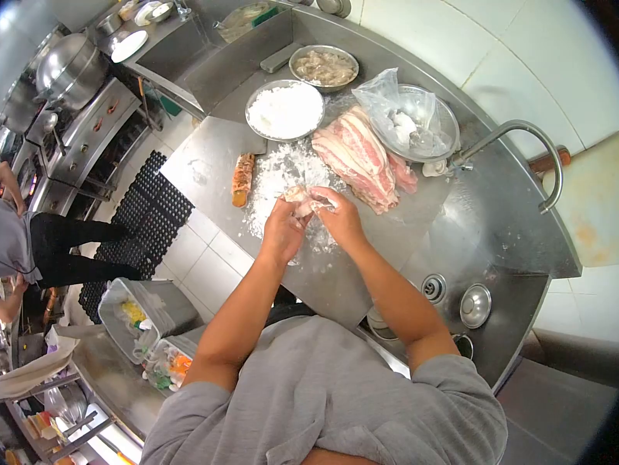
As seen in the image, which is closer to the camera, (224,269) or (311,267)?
(311,267)

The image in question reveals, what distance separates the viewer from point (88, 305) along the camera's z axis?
1.239 metres

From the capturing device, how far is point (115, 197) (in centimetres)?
131.8

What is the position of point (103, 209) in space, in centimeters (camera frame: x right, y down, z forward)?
(-156.3, -18.2, 131.1)

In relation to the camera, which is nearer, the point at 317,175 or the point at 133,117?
the point at 317,175

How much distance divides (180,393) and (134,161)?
5.652 feet

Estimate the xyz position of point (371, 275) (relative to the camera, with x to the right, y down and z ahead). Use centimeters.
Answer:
(10.7, 7.4, 39.6)

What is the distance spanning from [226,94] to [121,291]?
102.4 centimetres

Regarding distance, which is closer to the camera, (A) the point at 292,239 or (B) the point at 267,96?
(A) the point at 292,239

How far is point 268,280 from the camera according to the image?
0.379 meters

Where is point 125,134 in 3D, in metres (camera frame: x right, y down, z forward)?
(-1.220, -0.672, 1.138)

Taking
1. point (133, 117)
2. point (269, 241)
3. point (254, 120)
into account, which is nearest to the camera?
point (269, 241)

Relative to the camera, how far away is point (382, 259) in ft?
1.300

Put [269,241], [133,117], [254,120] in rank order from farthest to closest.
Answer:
[133,117] > [254,120] > [269,241]

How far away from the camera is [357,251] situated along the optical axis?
0.399 m

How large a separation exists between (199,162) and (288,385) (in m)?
0.512

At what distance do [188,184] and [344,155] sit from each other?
1.224ft

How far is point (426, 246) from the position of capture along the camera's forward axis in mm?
818

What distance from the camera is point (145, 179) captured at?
4.489 feet

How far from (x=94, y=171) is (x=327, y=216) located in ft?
5.213

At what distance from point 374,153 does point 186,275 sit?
126.5cm

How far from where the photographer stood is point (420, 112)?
46.9 centimetres

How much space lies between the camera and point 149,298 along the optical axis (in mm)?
879
